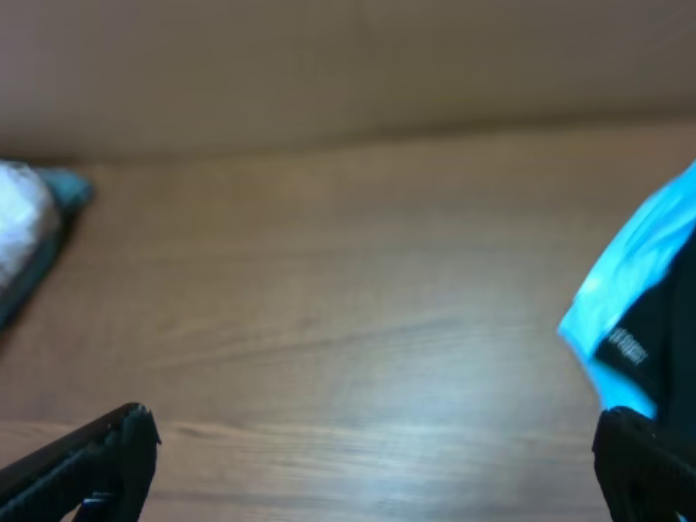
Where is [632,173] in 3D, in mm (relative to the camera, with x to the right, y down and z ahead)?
(352, -108, 557)

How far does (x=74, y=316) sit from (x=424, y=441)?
48.4cm

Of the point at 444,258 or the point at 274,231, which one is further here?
the point at 274,231

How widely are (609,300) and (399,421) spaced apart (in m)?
0.266

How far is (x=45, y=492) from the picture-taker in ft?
0.221

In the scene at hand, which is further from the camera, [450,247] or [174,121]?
[174,121]

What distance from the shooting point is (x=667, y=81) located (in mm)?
527

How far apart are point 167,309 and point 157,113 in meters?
0.254

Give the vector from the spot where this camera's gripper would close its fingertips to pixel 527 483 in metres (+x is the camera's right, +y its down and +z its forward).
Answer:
(0.175, 0.189, 0.367)

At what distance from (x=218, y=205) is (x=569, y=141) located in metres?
0.478

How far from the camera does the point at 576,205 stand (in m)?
0.558

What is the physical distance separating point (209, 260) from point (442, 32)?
0.399m

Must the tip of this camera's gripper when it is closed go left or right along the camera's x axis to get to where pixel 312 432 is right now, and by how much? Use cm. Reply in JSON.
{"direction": "left", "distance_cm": 4.4}

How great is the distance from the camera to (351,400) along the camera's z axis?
0.529 meters

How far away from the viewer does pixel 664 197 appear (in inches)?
20.90

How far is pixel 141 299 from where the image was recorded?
2.080 ft

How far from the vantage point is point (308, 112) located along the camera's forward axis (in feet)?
1.985

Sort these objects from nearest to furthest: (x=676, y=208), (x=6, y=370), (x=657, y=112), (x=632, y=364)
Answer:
1. (x=632, y=364)
2. (x=676, y=208)
3. (x=657, y=112)
4. (x=6, y=370)

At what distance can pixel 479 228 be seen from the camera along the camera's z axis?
1.881 feet

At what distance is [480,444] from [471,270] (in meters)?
0.194

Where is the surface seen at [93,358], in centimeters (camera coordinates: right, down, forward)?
(-32.3, 12.5, 61.6)

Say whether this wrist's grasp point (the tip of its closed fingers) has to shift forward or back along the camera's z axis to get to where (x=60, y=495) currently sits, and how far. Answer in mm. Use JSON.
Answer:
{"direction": "back", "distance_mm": 24}

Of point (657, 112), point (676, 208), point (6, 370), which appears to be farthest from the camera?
point (6, 370)

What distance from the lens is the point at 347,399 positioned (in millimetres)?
531

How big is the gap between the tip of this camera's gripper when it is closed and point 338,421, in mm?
453

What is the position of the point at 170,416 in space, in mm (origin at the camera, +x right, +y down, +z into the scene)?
(-208, 184, 566)

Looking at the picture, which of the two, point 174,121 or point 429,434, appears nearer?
point 429,434
